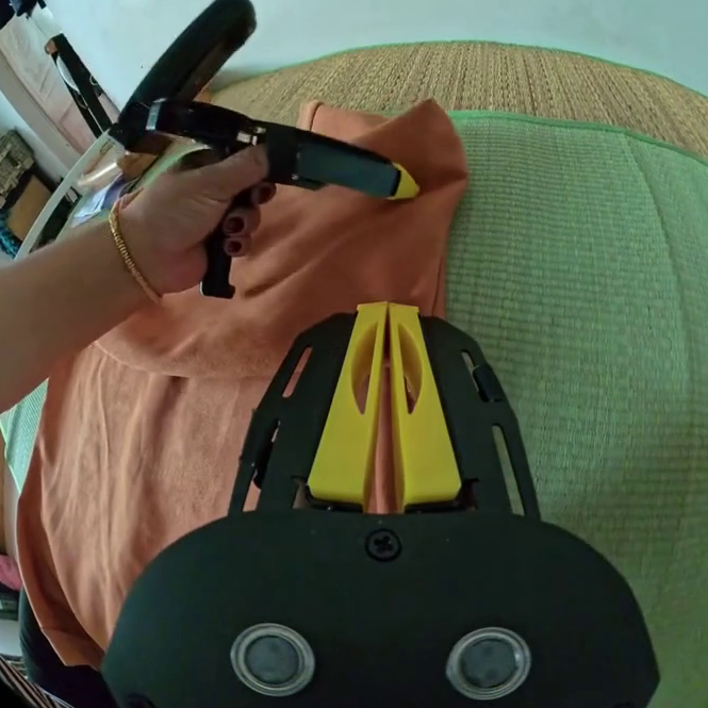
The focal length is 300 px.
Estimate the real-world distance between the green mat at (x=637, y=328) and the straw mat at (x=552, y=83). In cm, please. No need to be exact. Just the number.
39
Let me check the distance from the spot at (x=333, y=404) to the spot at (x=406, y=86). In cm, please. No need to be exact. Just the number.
49
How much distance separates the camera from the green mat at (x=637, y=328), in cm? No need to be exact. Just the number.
16
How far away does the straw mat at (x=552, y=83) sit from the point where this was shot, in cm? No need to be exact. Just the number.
25
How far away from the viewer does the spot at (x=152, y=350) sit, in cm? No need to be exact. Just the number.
26
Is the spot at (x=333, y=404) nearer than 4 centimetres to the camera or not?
Nope.
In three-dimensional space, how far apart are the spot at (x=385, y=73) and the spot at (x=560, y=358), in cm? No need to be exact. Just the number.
51
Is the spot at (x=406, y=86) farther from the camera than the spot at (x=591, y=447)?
Yep.
